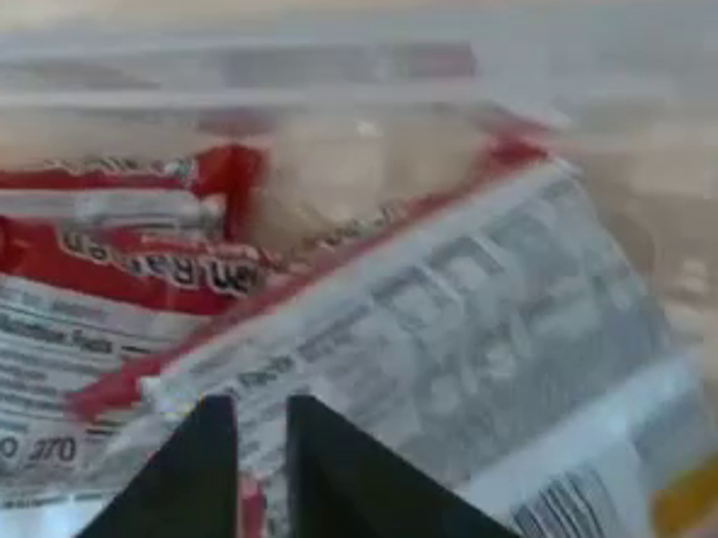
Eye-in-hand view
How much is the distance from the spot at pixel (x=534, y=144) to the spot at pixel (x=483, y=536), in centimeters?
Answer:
Best guess: 16.1cm.
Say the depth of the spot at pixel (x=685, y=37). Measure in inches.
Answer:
The camera is 8.1in from the spot at pixel (x=685, y=37).
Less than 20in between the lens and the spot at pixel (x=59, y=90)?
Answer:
yes
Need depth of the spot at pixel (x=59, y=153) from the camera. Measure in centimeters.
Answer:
The depth is 24.8cm.
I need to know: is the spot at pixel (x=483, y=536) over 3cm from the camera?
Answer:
yes
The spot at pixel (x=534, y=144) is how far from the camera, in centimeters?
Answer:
21.7cm.
